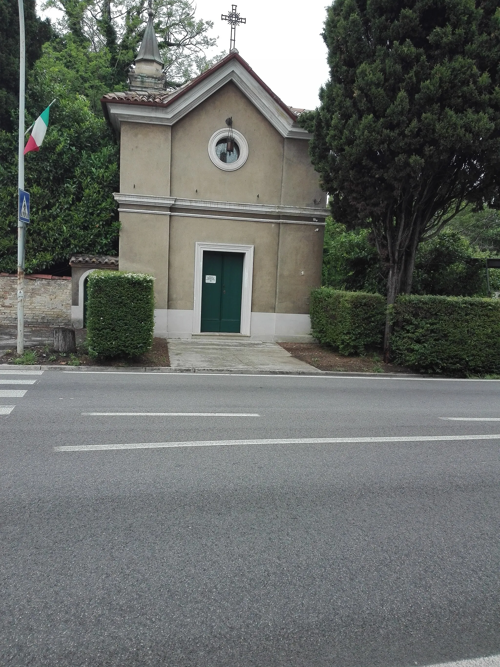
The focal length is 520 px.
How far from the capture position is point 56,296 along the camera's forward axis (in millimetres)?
17781

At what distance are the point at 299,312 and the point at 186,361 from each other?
560 centimetres

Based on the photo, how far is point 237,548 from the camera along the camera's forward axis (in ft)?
12.3

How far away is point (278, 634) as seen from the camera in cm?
288

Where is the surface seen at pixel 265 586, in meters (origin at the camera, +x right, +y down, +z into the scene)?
(0.10, 1.60, 3.30)

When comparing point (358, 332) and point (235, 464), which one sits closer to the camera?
point (235, 464)

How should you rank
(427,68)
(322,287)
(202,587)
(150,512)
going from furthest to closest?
1. (322,287)
2. (427,68)
3. (150,512)
4. (202,587)

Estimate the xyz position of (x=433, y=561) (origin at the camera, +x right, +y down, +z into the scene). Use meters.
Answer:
(1.31, 1.62, 3.72)

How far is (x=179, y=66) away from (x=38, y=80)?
52.1 ft

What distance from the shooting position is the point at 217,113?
1619 centimetres

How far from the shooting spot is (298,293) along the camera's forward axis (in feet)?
56.0

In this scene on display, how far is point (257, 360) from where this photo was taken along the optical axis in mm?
13445

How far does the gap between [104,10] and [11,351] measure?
28.6m

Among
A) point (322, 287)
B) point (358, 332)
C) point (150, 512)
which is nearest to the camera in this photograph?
point (150, 512)

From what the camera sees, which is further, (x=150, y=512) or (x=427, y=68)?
(x=427, y=68)

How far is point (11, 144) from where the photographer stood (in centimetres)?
1869

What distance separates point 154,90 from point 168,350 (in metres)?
12.3

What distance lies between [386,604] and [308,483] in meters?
1.89

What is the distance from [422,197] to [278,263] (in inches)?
201

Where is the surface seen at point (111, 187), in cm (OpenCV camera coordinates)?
(-490, -519, 1853)

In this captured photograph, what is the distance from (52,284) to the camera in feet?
58.4

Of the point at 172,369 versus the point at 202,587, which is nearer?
the point at 202,587

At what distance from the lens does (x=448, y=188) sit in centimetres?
1345
